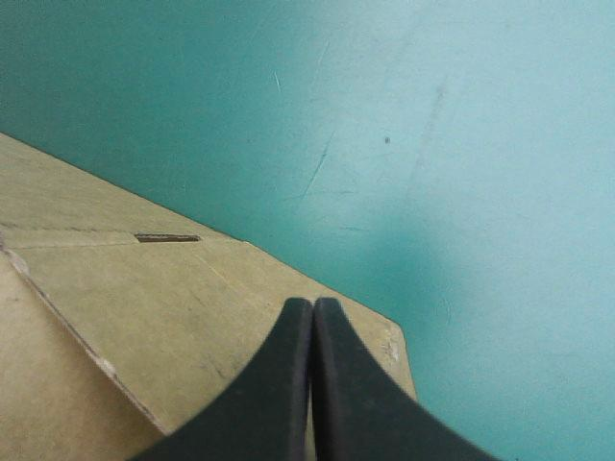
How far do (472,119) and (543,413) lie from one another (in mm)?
160

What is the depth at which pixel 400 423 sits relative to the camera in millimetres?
69

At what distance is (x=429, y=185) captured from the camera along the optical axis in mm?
264

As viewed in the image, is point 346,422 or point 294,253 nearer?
point 346,422

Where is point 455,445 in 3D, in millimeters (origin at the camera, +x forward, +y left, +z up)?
(63, -20, -31)

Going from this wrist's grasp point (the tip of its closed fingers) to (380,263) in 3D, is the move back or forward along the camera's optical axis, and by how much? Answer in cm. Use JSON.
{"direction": "forward", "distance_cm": 14.6}

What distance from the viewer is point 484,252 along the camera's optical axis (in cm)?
25.8

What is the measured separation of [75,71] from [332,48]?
0.167 metres

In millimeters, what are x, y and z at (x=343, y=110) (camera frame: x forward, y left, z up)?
(274, -21, 56)

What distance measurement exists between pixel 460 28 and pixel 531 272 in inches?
5.41

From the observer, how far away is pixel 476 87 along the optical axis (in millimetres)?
260

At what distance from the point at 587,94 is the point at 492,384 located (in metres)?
0.161

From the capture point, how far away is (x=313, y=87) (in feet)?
0.910

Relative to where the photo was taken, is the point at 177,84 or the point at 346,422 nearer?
the point at 346,422

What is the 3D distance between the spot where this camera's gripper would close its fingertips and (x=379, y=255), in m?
0.152

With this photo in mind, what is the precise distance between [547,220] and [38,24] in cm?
33.4

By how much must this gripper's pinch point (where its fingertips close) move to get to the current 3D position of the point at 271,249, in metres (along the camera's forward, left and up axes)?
(0.158, 0.022, 0.008)

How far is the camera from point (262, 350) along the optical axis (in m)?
0.091

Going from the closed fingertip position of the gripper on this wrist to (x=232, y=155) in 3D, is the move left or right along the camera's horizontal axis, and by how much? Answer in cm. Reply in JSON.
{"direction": "left", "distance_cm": 4.6}

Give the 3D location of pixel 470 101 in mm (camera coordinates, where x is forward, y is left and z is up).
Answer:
(261, -89, 58)

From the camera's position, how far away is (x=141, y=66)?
30.0 cm

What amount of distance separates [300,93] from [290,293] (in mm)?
120

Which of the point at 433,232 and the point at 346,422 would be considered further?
the point at 433,232

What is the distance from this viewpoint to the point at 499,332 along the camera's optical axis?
256mm

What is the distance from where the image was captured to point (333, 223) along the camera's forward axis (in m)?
0.274
